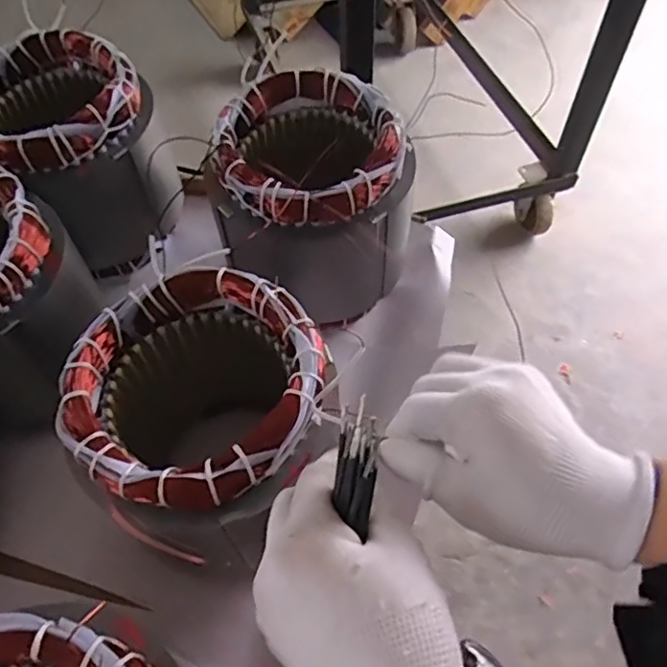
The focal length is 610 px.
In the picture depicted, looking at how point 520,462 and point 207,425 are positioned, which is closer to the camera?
point 520,462

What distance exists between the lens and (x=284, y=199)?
397mm

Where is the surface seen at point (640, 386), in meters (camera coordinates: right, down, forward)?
(0.752, 0.130, 1.488)

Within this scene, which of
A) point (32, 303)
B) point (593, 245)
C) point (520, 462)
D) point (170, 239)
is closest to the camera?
point (520, 462)

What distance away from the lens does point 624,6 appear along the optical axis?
118.8cm

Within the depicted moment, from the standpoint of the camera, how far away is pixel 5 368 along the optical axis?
1.319 ft

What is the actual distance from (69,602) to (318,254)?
0.979 ft

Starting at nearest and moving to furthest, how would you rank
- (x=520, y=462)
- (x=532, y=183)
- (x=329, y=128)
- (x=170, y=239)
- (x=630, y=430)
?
(x=520, y=462)
(x=329, y=128)
(x=170, y=239)
(x=630, y=430)
(x=532, y=183)

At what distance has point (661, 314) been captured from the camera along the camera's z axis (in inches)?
64.31

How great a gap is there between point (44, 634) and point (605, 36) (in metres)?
1.445

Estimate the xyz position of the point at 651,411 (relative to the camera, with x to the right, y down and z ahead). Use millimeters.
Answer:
(757, 186, 1448)

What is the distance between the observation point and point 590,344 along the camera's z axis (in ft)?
5.159

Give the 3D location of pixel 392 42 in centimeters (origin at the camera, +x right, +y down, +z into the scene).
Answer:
(22.0, -108.8, 227.5)

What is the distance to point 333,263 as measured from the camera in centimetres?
47.4

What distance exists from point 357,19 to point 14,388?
0.861 meters

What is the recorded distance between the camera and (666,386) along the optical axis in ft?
4.883

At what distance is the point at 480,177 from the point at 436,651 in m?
1.657

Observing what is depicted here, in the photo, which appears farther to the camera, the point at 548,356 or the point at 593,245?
the point at 593,245

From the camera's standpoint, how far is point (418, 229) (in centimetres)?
58.4

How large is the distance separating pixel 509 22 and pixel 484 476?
2.710 meters

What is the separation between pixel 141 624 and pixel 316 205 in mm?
301

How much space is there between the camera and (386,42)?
227.8cm

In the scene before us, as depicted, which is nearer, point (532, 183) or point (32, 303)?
point (32, 303)
